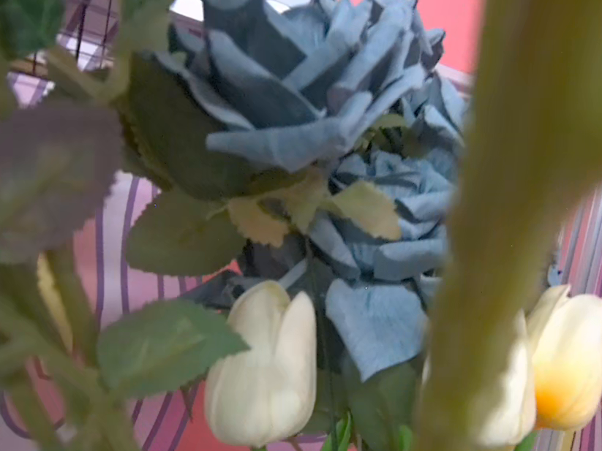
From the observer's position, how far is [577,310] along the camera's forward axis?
0.15m

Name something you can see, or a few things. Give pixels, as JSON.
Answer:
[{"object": "green stem", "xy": [491, 261]}]

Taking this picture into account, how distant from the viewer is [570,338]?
0.15 meters

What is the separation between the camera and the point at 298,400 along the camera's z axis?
0.15 m

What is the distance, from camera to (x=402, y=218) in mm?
159

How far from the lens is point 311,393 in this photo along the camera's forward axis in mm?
152

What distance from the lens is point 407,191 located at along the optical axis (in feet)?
0.56
